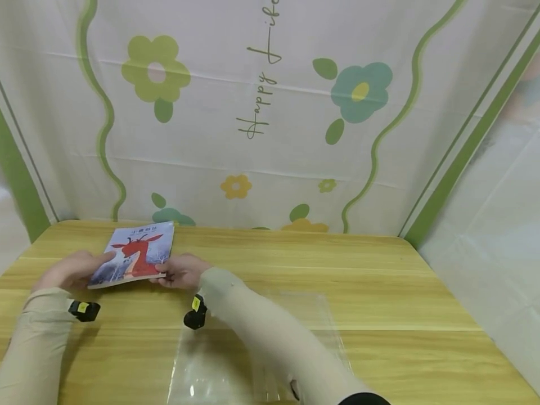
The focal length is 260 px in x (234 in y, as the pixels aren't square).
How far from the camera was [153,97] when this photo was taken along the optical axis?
512 millimetres

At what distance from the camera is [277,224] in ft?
2.482

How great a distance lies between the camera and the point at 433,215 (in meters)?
0.739

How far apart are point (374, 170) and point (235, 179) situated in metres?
0.356

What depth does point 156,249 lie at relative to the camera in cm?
57.3

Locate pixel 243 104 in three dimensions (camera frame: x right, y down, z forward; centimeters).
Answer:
(-5.6, -22.8, 54.6)

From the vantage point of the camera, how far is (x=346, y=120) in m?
0.596

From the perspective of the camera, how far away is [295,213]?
2.436 feet

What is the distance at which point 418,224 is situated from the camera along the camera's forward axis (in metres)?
0.791

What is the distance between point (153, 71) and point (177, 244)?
43.2 centimetres

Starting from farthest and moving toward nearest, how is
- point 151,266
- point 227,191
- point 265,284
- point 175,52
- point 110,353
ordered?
point 227,191 > point 265,284 > point 151,266 > point 175,52 > point 110,353

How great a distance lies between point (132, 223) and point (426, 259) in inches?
32.18

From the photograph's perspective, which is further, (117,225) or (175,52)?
(117,225)

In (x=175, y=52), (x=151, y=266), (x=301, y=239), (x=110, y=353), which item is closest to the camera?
(x=110, y=353)

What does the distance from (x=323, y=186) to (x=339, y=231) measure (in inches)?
7.32

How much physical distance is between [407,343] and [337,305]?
0.140 meters

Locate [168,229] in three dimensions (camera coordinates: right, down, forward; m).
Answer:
(-0.259, 0.078, 0.648)

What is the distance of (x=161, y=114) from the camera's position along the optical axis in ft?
1.749

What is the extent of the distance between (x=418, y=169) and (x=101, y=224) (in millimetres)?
849

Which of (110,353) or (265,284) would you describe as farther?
(265,284)

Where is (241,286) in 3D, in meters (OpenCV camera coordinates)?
(-0.045, 0.147, 0.408)

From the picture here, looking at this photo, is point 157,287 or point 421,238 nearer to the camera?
point 157,287

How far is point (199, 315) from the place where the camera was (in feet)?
1.353
